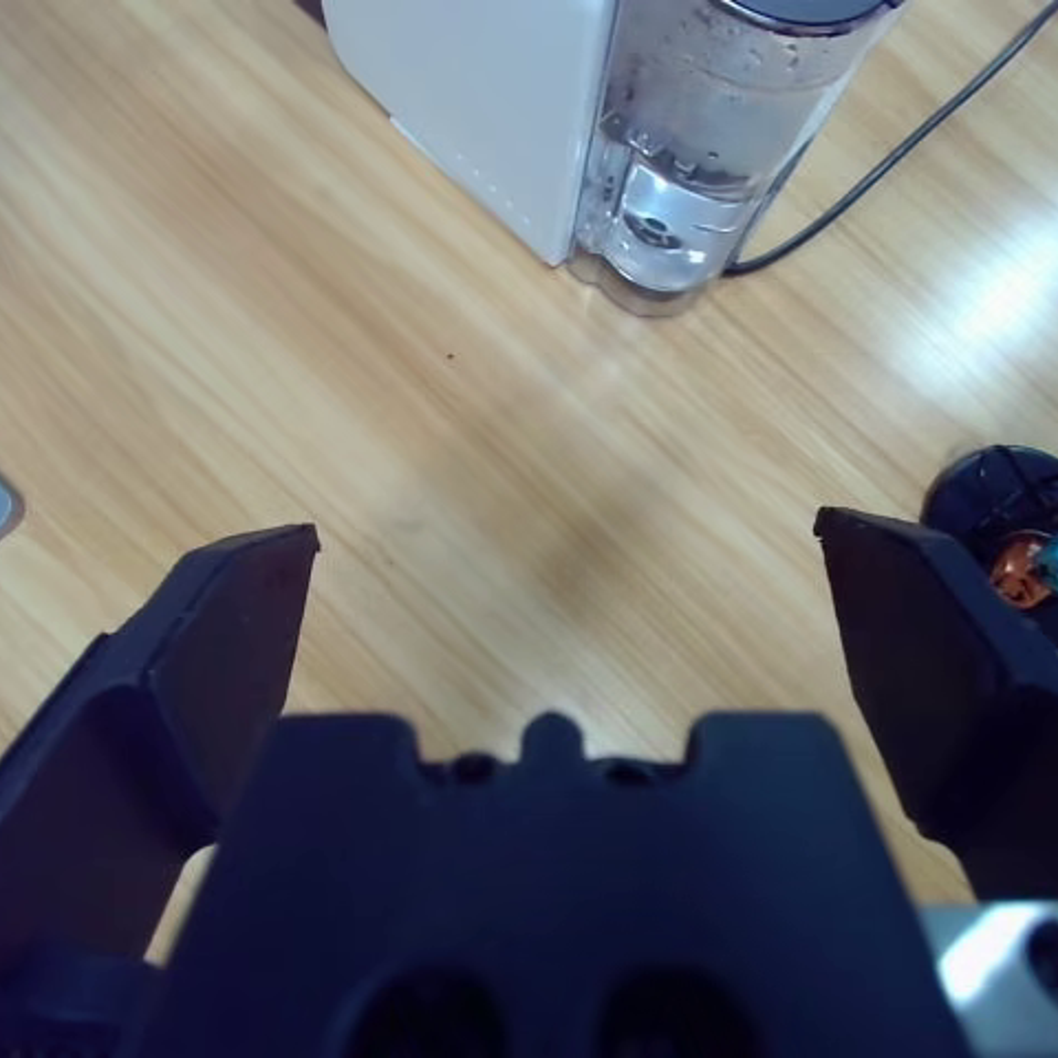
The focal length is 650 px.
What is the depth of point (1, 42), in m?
0.344
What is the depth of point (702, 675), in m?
0.321
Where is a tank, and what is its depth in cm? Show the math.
Location: (708, 133)
Edge pixels: (611, 39), (794, 162)
Apparent span = sqrt((794 - 611)^2 + (162 - 39)^2) = 220 px
Real span ≈ 8.5 cm
Depth = focal length * real span / apparent span = 650 * 8.5 / 220 = 25.1 cm
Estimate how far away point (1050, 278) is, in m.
0.383
